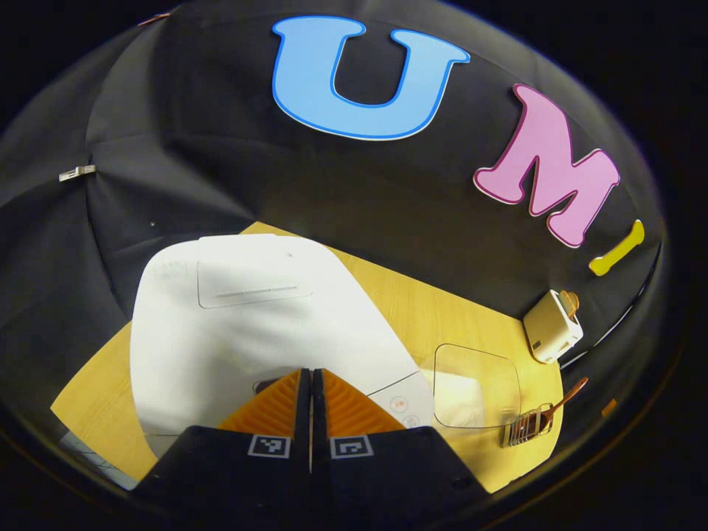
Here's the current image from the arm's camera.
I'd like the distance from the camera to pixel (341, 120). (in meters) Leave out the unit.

0.335

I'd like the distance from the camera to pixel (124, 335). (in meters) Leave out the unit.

0.228

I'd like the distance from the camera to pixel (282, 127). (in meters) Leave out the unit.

0.356

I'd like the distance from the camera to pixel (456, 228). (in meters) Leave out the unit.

0.463

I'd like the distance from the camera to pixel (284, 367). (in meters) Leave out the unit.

0.145

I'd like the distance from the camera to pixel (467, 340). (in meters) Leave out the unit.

0.516

